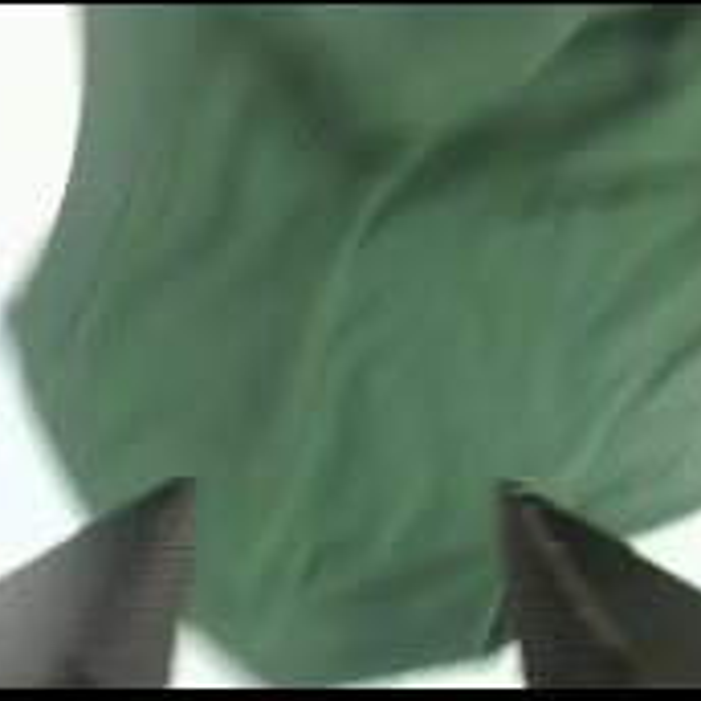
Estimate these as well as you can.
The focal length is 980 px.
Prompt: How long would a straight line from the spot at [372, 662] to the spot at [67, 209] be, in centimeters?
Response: About 25.7 cm, straight-line.

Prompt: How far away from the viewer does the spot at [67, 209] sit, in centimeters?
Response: It's 30.2 cm away.

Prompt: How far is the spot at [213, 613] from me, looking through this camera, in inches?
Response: 15.4 in from the camera.

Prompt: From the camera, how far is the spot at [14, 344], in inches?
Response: The camera is 12.4 in from the spot at [14, 344].

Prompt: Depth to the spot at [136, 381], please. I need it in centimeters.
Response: It's roughly 32.8 cm from the lens.

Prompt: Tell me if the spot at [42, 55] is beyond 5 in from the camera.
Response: yes

